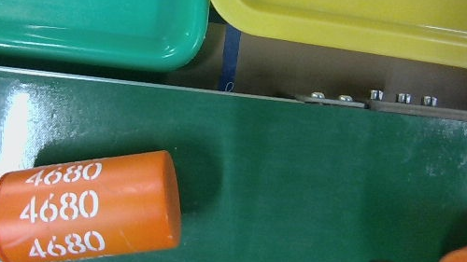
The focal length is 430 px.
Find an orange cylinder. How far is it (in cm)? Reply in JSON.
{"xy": [115, 205], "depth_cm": 19.3}
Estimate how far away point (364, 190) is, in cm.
22.5
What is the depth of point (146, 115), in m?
0.222
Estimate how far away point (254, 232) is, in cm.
22.9
